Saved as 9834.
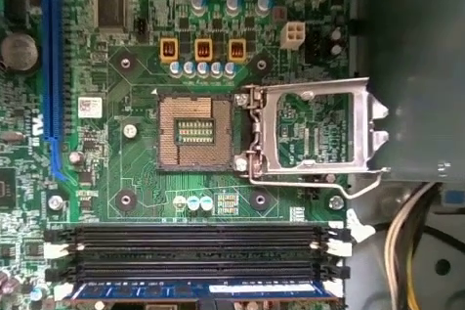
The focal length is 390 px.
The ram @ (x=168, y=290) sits 202 mm from the camera.
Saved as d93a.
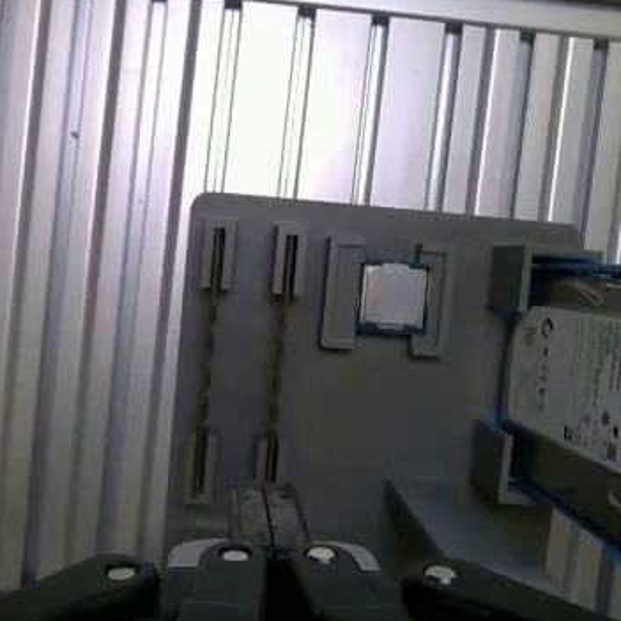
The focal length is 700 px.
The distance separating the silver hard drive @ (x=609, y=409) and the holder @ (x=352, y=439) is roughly 132 mm.
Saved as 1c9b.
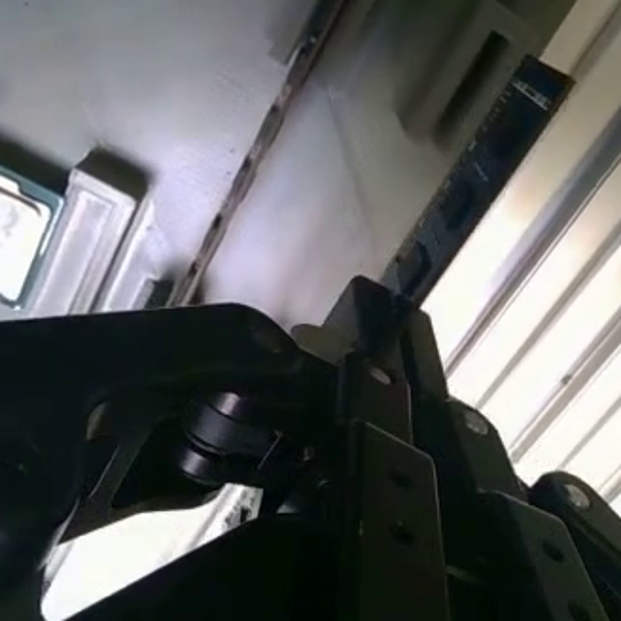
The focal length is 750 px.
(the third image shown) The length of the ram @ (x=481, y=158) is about 50 mm.
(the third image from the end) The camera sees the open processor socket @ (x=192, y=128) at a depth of 213 mm.
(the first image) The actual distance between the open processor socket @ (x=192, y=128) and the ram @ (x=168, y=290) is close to 88 mm.
